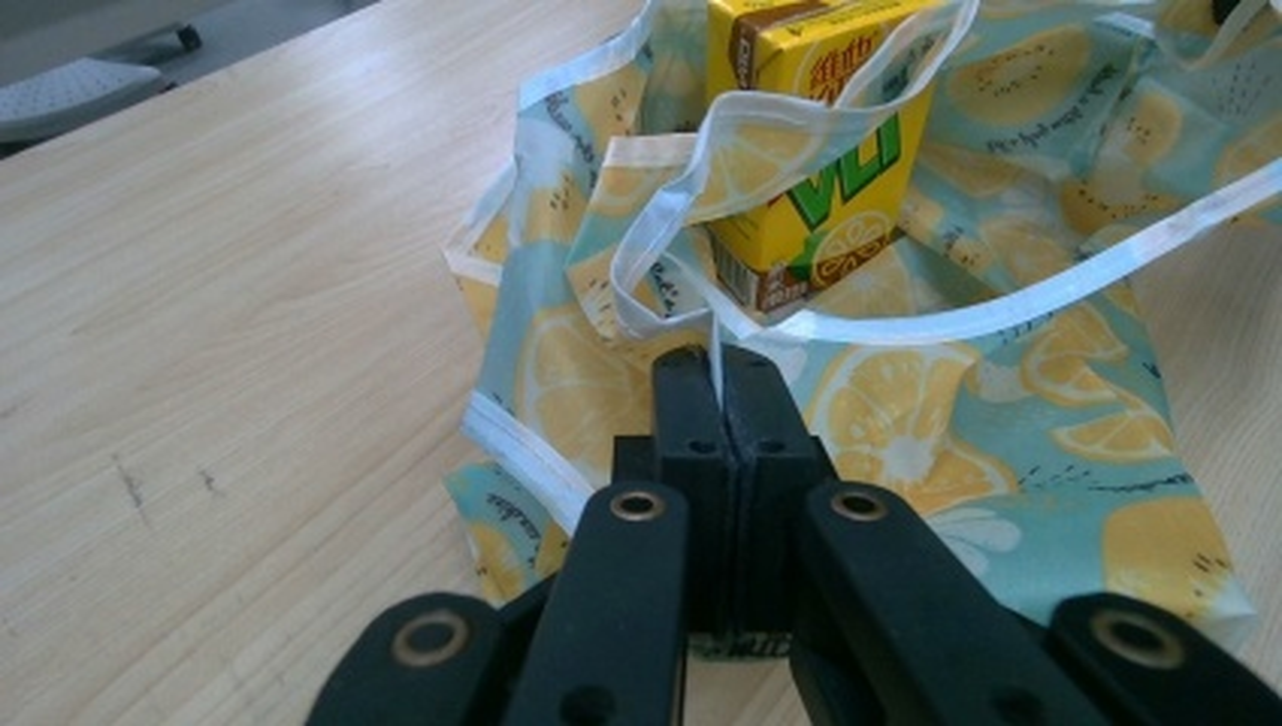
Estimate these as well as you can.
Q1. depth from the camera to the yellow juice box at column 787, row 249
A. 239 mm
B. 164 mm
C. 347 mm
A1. A. 239 mm

